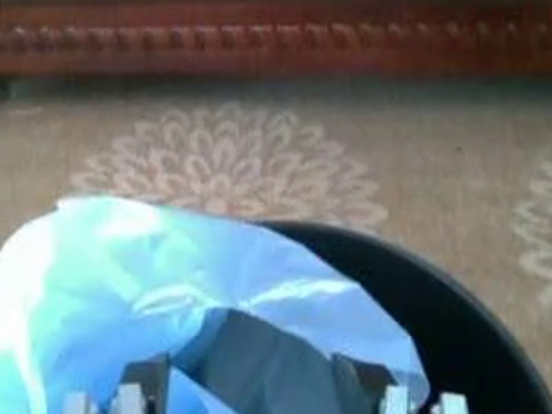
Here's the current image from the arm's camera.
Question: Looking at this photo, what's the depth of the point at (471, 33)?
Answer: About 85.2 centimetres

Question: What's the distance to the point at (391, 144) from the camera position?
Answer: About 90.6 centimetres

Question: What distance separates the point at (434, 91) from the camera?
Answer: About 100.1 centimetres

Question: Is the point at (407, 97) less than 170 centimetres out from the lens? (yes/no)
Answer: Yes

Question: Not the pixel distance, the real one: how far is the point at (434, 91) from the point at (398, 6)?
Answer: About 19.4 centimetres

